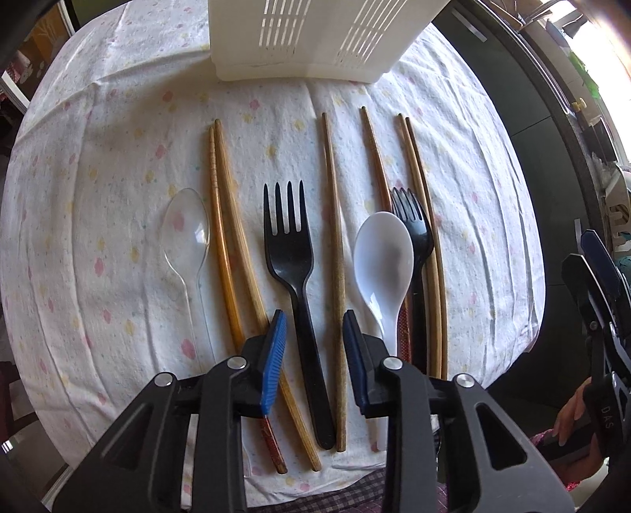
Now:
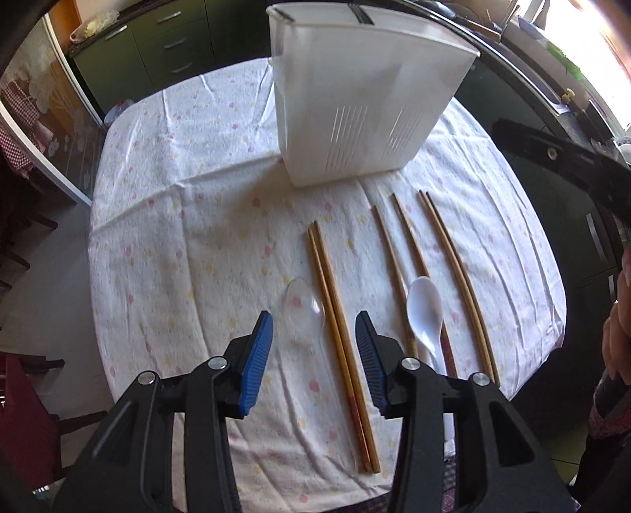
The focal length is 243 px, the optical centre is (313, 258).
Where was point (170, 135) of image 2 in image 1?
[112, 39]
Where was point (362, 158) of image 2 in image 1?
[313, 50]
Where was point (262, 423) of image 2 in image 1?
[127, 387]
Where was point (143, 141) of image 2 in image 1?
[88, 47]
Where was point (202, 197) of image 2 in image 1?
[113, 94]
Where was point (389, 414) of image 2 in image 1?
on the gripper
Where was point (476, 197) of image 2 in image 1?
[464, 146]
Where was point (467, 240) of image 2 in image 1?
[445, 189]
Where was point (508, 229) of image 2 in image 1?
[497, 195]
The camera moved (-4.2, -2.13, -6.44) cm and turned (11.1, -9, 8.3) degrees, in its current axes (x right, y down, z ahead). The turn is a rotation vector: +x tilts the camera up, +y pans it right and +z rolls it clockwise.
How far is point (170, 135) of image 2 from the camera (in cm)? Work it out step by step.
Match in image 1: (112, 39)
Lens distortion: too large to triangulate
Depth ≈ 23.8 cm
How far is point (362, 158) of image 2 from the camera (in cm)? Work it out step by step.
Match in image 1: (313, 50)
Lens distortion: too large to triangulate
Depth ≈ 20.4 cm
